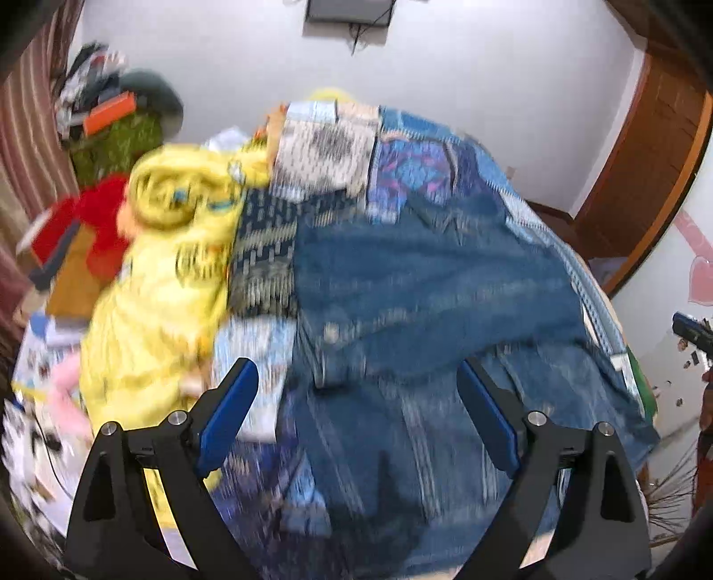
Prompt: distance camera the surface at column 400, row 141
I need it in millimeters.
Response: That's 626 millimeters.

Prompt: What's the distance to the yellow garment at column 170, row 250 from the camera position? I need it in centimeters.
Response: Roughly 34.2 centimeters.

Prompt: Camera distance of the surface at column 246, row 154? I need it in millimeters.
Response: Approximately 494 millimeters.

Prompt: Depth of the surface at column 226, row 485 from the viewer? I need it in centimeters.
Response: The depth is 21.2 centimeters.

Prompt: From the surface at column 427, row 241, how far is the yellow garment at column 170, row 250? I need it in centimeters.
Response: About 38.8 centimeters.

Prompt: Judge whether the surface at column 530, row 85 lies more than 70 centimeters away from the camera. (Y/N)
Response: Y

